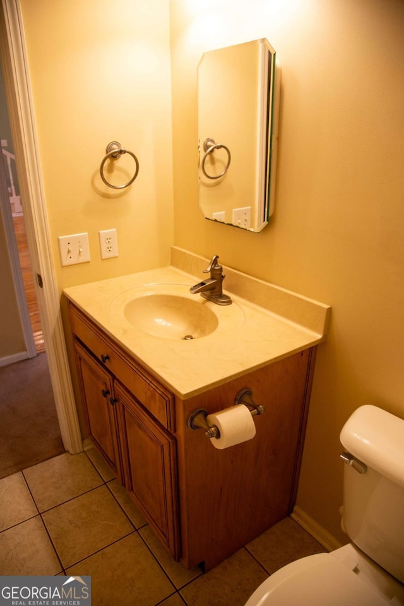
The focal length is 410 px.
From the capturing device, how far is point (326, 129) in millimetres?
1136

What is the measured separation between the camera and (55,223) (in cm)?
156

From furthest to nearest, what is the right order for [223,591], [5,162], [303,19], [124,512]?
[5,162], [124,512], [223,591], [303,19]

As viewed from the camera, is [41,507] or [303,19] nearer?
[303,19]

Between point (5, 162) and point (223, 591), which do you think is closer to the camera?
point (223, 591)

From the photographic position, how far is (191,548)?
4.33 feet

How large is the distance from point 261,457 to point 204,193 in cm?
100

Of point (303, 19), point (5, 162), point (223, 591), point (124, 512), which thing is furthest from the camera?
point (5, 162)

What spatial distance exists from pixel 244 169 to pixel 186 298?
0.52 meters

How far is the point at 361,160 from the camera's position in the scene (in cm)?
107

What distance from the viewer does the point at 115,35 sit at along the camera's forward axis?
148 cm

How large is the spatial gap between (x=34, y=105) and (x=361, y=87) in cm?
104

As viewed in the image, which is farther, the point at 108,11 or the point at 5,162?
the point at 5,162

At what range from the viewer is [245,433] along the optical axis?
109 cm

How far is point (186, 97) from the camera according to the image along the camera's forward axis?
1.59m

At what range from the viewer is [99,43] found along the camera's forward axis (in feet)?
4.77

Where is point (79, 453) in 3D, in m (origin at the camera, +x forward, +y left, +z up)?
(1.94, 0.58, -0.71)

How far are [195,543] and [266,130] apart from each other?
1.34 m

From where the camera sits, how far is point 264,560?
4.83 ft

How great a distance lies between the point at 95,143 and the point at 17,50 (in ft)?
1.20

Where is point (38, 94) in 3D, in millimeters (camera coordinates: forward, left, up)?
(1395, 554, 709)

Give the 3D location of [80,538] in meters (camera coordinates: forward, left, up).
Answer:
(1.55, 0.46, -0.89)

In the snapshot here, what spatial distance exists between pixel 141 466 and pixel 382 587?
0.78 metres
